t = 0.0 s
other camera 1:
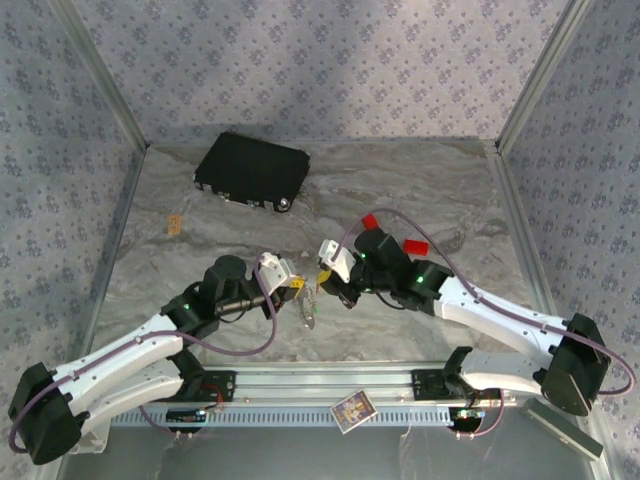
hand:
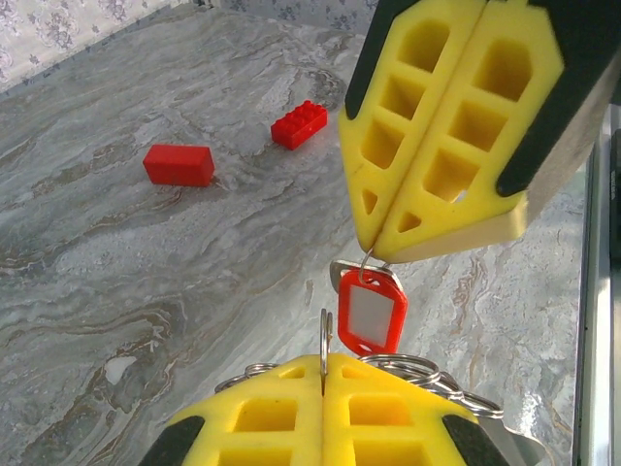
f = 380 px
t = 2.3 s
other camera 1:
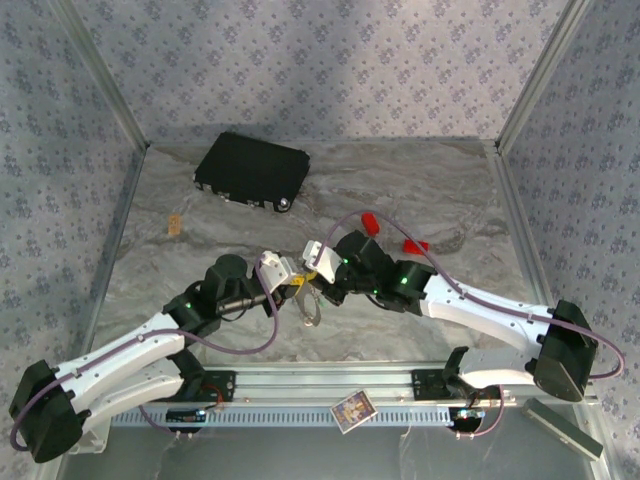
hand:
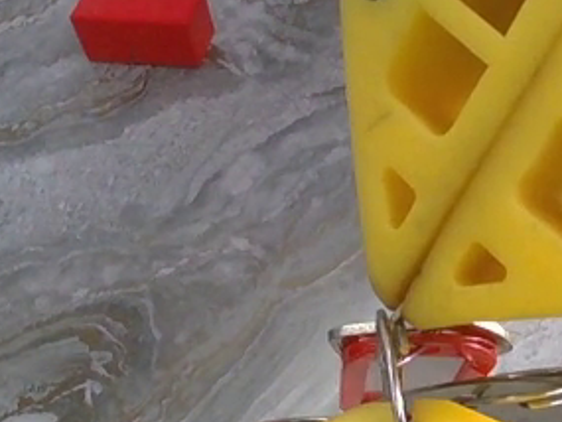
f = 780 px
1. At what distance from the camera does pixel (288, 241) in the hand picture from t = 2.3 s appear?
around 323 mm
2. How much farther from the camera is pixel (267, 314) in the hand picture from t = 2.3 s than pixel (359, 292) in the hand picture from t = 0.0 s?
191 mm
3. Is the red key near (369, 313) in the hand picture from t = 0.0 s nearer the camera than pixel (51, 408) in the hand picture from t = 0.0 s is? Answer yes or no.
yes
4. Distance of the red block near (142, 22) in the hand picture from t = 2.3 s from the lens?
around 376 mm
